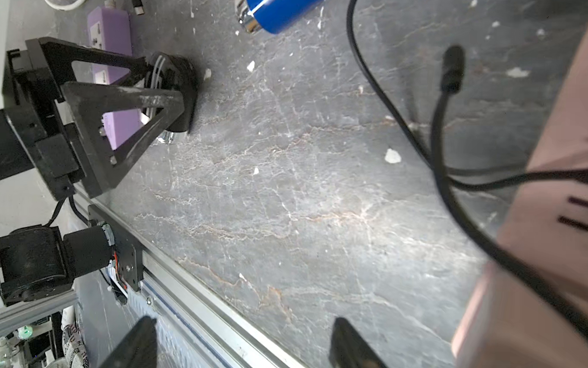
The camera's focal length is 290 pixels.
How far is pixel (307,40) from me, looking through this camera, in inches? Pixel (307,40) sits about 6.9 in away.
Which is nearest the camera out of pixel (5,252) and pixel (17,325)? It looks like pixel (5,252) is nearer.
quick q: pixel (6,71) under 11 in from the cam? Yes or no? Yes
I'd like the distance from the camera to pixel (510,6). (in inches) I'd estimate 4.9 in.
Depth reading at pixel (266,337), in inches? Its depth is about 9.9 in.
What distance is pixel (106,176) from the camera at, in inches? Close to 7.6 in.
